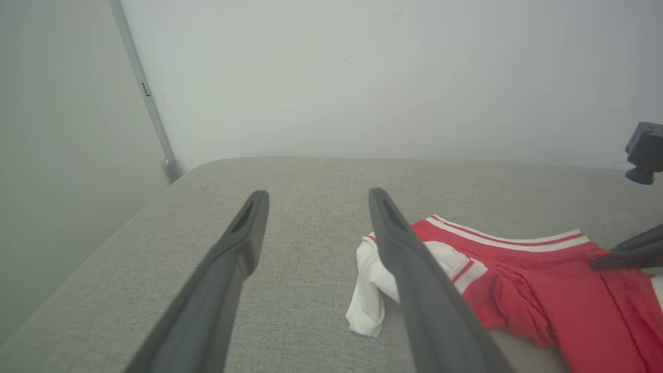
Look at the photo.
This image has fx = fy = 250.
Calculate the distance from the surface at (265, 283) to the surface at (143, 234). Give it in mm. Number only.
203

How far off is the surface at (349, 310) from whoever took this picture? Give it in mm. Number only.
224

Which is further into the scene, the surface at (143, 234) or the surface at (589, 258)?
surface at (143, 234)

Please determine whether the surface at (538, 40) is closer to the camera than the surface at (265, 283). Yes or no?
No

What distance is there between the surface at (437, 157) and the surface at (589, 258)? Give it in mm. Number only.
468

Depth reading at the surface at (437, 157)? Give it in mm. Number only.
686

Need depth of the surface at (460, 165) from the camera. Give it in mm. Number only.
457

